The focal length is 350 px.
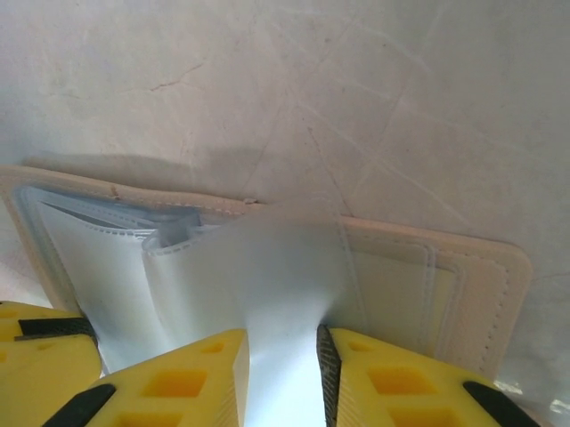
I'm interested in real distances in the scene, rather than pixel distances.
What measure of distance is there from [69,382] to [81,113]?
8.1 cm

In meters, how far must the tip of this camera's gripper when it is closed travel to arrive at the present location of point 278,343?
0.01

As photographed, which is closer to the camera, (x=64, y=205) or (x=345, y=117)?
(x=345, y=117)

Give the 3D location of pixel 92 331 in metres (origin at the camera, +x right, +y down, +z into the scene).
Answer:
(-0.071, 0.044, 0.131)

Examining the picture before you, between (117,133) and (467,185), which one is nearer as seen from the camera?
(467,185)

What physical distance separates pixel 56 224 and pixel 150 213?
1.78 inches

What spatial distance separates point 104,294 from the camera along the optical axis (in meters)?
0.13

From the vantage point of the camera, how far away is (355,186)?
0.07m

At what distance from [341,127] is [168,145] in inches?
1.80

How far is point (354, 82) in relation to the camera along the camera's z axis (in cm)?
6.5

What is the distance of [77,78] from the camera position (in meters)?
0.09

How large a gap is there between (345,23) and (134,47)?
0.164 ft

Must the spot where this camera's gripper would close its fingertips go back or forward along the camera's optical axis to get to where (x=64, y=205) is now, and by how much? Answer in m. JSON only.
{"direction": "forward", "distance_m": 0.020}

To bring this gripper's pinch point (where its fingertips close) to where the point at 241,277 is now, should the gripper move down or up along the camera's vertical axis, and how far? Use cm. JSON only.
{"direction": "up", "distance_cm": 1.8}

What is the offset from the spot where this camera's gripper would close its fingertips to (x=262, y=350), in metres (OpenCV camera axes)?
(-0.007, 0.006, 0.013)

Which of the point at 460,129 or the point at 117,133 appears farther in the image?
the point at 117,133

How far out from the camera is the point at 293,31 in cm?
6.5

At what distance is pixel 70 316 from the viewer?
0.13m

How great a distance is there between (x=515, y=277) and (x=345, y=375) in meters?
0.04

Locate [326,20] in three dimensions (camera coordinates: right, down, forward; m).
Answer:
(0.008, -0.035, 0.062)

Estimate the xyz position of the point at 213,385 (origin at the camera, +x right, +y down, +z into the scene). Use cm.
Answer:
(-1.2, 3.1, 6.3)

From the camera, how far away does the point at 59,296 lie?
0.14m

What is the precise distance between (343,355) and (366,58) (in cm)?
5.9

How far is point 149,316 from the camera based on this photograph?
0.12m

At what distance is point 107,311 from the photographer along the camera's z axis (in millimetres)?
132
